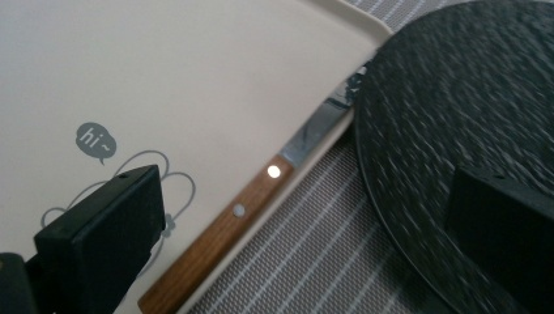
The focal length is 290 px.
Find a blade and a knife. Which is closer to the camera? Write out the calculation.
Blade: at (331, 110), depth ≈ 18.0 cm
Knife: at (170, 291), depth ≈ 13.2 cm
Compare the depths: 13.2 < 18.0
Closer to the camera: knife
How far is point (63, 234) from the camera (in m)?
0.055
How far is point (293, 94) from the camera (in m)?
0.186
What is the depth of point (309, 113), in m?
0.180
